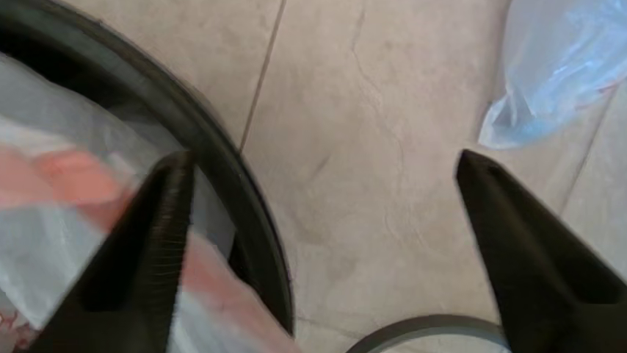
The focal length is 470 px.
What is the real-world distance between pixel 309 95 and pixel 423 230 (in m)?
0.164

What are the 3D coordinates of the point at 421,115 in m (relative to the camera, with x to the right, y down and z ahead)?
(0.095, -0.054, 0.425)

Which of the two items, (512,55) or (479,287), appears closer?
(512,55)

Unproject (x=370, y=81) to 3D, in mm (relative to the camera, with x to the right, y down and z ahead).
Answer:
(49, -83, 417)

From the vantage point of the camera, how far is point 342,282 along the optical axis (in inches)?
17.73

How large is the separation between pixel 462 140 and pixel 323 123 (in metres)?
0.126

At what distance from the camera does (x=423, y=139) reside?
429 millimetres

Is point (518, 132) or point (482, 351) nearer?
point (518, 132)

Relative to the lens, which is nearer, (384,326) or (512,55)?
(512,55)

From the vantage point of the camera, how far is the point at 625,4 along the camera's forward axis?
0.985 feet

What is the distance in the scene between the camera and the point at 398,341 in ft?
1.501

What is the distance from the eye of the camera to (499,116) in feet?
1.328

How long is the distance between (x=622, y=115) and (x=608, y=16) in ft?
0.525

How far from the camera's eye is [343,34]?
40.8cm

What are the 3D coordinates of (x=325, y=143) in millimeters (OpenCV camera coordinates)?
(10, -30, 424)

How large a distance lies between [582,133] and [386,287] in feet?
0.740

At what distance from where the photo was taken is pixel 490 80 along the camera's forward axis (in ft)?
1.390

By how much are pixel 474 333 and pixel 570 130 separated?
0.208m

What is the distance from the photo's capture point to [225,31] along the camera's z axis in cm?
40.3

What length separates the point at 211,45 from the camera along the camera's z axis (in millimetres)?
404

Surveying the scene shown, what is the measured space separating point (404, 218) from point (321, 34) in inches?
7.14
